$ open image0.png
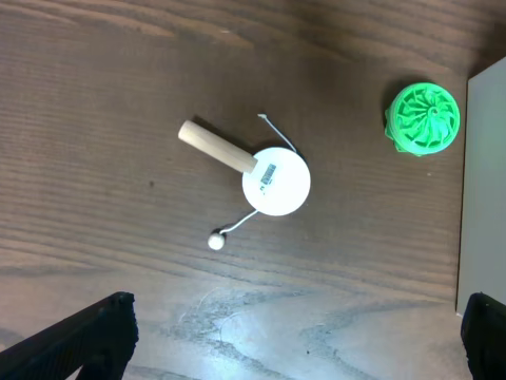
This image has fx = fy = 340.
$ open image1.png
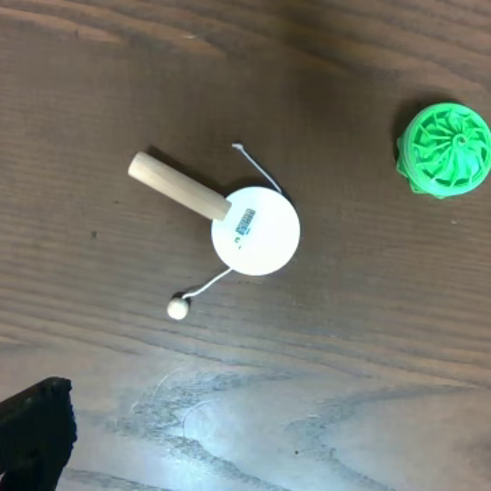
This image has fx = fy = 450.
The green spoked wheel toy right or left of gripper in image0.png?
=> right
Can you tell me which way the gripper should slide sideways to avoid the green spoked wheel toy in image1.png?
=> left
